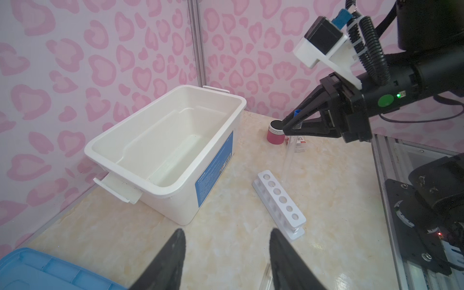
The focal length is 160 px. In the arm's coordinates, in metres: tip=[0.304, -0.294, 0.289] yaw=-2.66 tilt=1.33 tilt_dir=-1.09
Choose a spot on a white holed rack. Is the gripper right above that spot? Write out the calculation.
White holed rack: at (278, 198)
Spot straight below the gripper: below the image
Gap right in the image ≈ 0.117 m
Gap up in the image ≈ 0.165 m
Image right, in the arm's axes = (cos(yaw), sin(yaw)) = (cos(-2.66), sin(-2.66)) = (-0.886, -0.463)
Image up, in the arm's axes = (-sin(yaw), cos(yaw)) = (0.463, -0.886)
Move = gap right × image right + gap up × image up = 0.117 × (-0.886, -0.463) + 0.165 × (0.463, -0.886) = (-0.027, -0.200) m
Target = tip + move = (0.304, -0.294) + (-0.027, -0.200) = (0.277, -0.494) m
Distance to move = √((-0.027)² + (-0.200)²) = 0.202 m
Lined up (within 0.02 m)? 0.202 ≥ 0.02, so no
